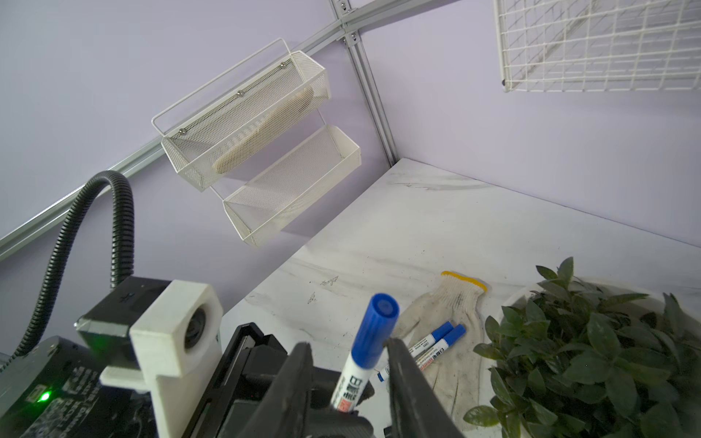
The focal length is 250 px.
Measured horizontally, which side edge of the photo is a longer distance from the blue cap near (x=456, y=333): right or left?
left
A rangefinder aimed at the blue cap near (x=456, y=333) accidentally measured the blue pen near (x=351, y=388) instead. Is the resulting reading for the blue cap near (x=456, y=333) too high or too low?
too low
For a narrow frame that holds only half the photo, left or right, which half should go in so the blue cap near (x=456, y=333) is included?
right
